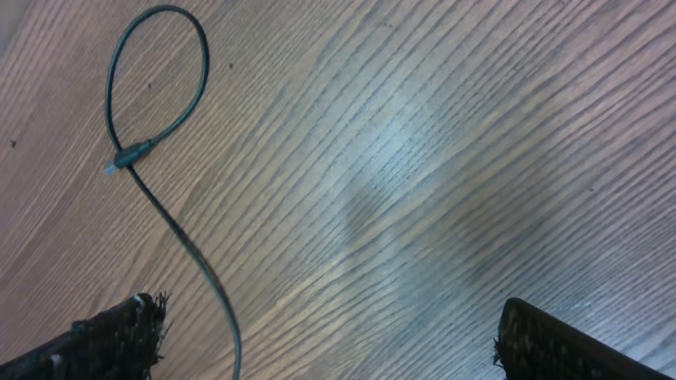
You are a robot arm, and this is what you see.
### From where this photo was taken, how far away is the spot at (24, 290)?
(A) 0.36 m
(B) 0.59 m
A

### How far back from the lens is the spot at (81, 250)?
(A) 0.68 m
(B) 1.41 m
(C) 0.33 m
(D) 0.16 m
C

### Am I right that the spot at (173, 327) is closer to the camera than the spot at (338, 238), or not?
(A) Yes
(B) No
B

